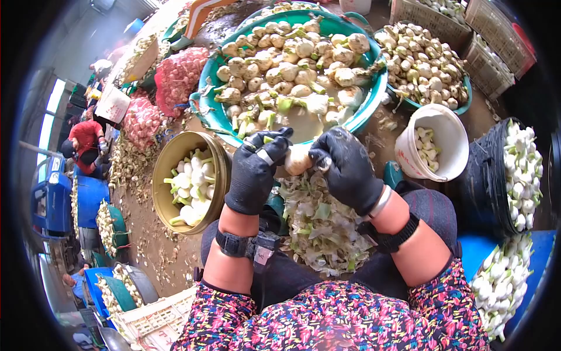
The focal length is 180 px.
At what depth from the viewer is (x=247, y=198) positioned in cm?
24.9

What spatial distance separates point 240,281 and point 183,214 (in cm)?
37.3

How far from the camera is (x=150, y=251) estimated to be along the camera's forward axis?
869 mm

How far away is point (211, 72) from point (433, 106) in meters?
0.772

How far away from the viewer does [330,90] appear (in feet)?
1.411

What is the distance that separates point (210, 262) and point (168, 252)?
90.5 centimetres

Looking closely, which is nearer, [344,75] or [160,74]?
[344,75]

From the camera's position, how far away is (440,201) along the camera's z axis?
0.785 ft

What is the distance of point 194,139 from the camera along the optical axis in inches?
21.58

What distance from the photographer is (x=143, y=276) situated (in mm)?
778

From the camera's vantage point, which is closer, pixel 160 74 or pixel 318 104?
pixel 318 104

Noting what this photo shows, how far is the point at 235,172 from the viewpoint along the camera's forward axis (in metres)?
0.254

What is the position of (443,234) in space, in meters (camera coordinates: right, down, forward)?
(0.259, 0.102, 0.208)

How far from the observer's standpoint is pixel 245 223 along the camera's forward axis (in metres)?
0.262

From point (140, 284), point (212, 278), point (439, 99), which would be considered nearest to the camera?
point (212, 278)

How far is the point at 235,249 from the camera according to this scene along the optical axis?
9.75 inches

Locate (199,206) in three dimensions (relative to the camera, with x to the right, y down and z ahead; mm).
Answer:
(-291, 103, 521)

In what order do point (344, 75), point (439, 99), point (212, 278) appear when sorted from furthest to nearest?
point (439, 99) > point (344, 75) > point (212, 278)

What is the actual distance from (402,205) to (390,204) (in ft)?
0.068

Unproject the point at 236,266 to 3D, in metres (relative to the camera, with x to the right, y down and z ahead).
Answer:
(-0.084, 0.145, 0.248)

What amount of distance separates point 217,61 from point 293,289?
0.709 meters

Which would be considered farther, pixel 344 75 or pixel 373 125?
pixel 373 125

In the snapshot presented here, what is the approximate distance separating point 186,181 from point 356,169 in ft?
1.665
